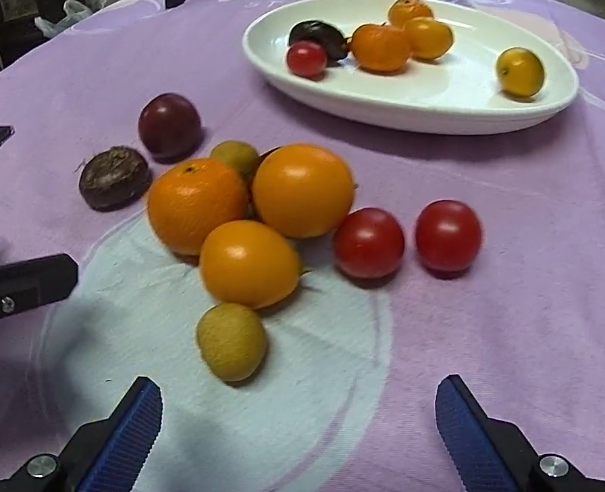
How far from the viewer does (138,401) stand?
0.310ft

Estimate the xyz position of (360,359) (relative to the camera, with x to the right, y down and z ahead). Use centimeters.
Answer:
(2.2, 4.2, 14.9)

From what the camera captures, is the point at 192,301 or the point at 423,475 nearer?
the point at 423,475

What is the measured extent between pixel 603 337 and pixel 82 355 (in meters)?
0.223

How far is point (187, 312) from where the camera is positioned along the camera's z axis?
0.547 ft

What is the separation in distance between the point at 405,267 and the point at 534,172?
113 millimetres

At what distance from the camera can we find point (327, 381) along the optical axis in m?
0.143

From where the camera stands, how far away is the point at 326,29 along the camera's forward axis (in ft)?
0.914

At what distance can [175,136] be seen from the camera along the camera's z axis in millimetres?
228

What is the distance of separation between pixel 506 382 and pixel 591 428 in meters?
0.041

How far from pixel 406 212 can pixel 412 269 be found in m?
0.036

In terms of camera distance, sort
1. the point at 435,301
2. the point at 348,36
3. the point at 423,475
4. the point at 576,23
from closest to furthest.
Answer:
the point at 423,475 < the point at 435,301 < the point at 348,36 < the point at 576,23

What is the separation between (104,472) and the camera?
0.231 ft

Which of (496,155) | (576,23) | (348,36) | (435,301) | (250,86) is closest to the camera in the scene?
(435,301)

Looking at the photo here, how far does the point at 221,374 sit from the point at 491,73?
29.8 centimetres

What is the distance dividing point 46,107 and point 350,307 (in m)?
0.335

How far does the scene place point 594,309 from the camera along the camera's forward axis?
0.152 m

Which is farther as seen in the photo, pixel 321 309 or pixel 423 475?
pixel 321 309

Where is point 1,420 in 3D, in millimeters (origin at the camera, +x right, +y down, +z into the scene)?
(-129, 72, 132)

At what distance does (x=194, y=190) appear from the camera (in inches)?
6.56

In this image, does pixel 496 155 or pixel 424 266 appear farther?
pixel 496 155

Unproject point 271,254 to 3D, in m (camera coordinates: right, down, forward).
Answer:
(-0.011, 0.003, 0.151)

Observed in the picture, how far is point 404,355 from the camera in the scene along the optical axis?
0.148 metres
